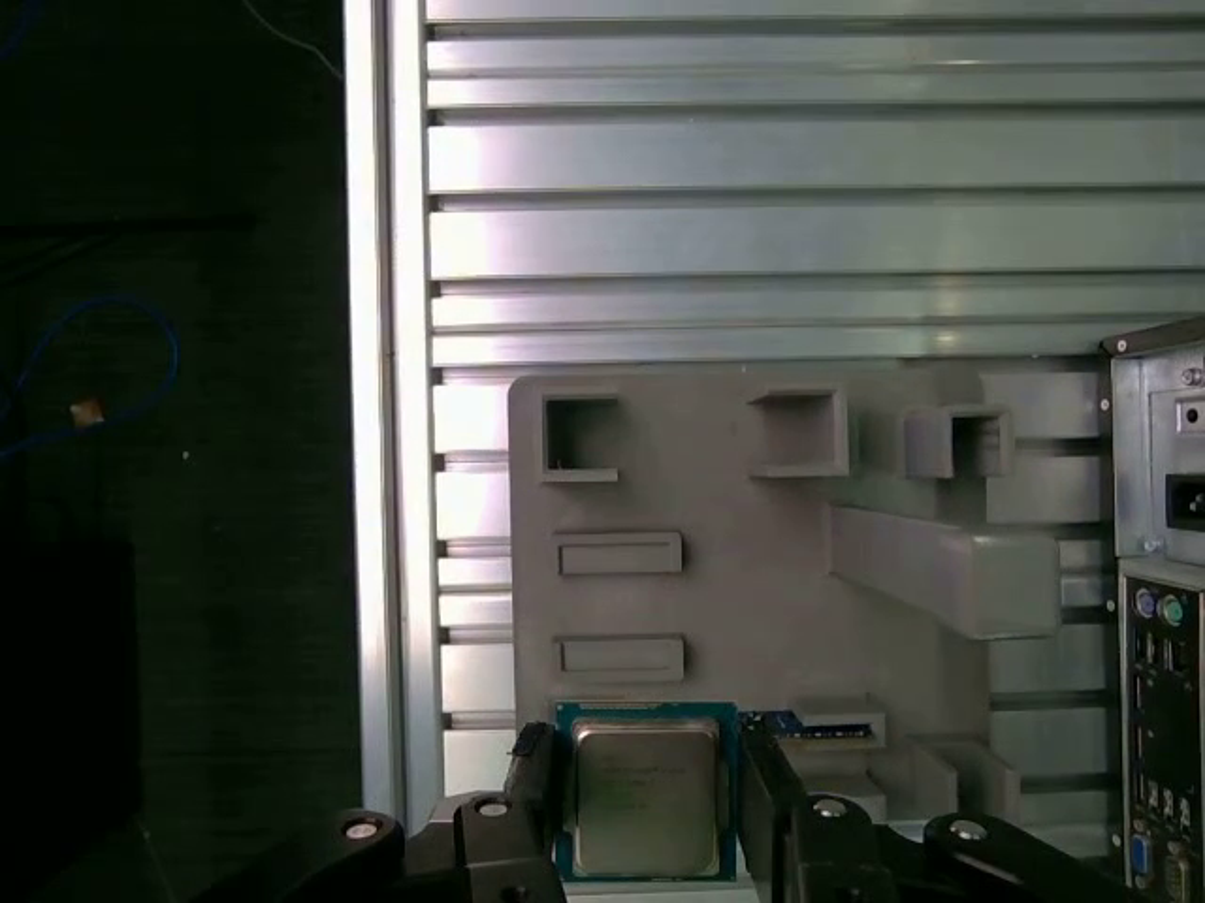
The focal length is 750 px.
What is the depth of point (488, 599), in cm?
34.3
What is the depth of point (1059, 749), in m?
0.349
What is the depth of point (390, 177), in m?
0.343
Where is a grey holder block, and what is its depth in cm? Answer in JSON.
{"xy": [989, 584], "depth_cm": 20.0}
